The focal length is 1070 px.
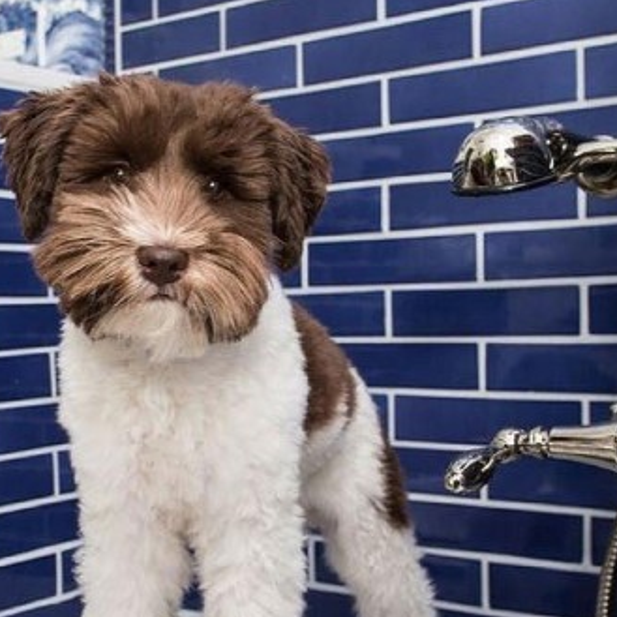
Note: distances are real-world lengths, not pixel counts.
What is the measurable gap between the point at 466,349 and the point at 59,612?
715mm

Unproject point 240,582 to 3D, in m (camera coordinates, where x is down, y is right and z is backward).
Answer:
(0.25, -0.06, -0.95)

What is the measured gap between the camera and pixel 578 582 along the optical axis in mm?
1400

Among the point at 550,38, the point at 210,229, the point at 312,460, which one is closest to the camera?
the point at 210,229

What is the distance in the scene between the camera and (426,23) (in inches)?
58.7

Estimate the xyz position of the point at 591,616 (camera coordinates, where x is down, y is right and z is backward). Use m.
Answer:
(0.40, 0.37, -1.39)

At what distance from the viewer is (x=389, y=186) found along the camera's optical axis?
152 centimetres

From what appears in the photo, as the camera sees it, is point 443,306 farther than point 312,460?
Yes

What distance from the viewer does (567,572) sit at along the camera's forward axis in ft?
4.60

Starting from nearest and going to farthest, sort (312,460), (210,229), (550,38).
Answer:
1. (210,229)
2. (312,460)
3. (550,38)

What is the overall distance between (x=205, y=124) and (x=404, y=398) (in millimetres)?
702

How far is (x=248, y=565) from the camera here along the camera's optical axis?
0.95 m

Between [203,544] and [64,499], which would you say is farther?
[64,499]

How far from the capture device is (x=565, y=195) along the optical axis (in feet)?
4.58

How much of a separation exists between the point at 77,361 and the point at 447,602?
0.74 meters

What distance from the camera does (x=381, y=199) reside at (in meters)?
1.53

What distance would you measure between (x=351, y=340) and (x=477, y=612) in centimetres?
42

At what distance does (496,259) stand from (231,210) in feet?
1.95

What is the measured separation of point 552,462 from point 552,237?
0.29 meters

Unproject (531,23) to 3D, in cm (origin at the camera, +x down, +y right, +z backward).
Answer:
(-36, 28, -142)

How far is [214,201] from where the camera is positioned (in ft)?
3.06

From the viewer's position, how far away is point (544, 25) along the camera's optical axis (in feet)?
4.62

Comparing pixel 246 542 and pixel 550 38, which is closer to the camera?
pixel 246 542
